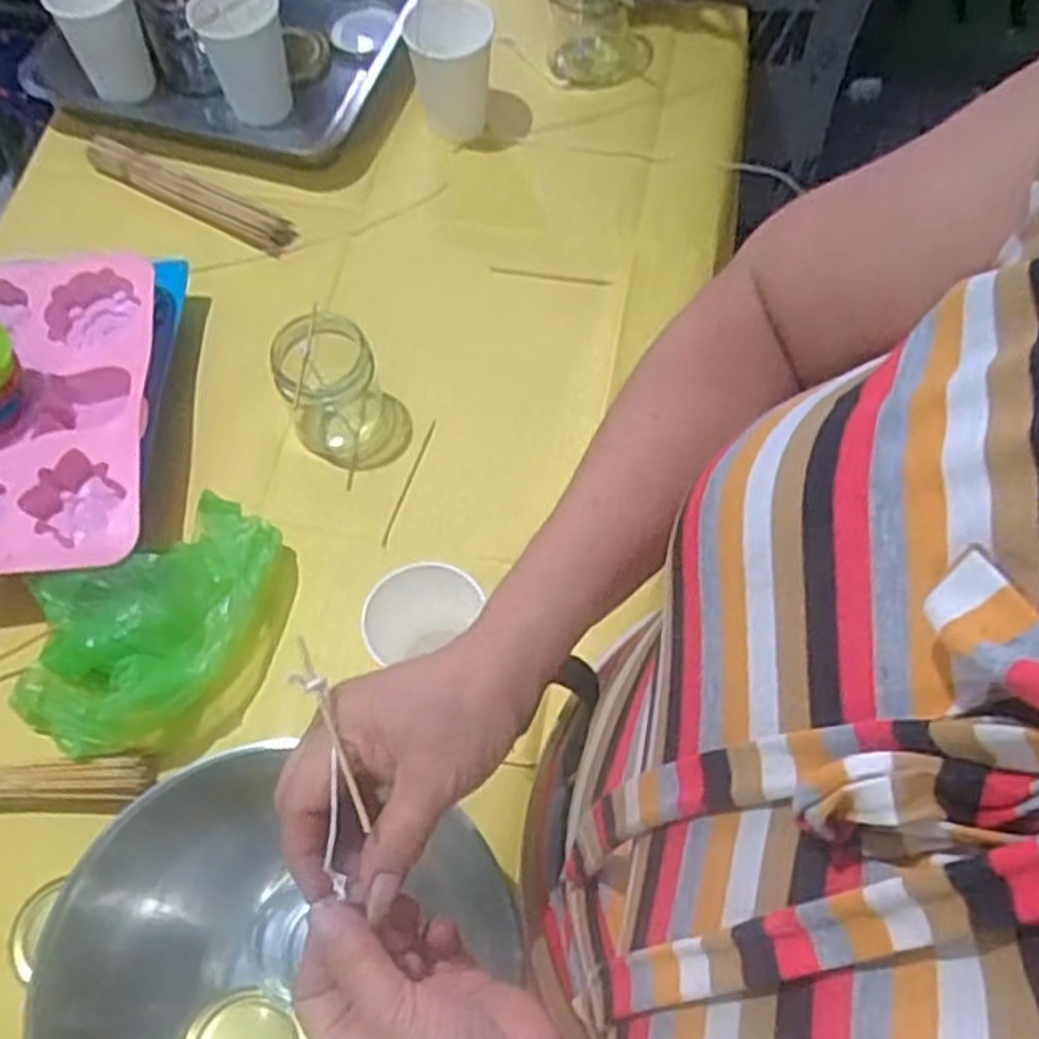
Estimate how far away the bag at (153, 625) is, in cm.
60.0
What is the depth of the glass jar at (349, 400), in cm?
64.9
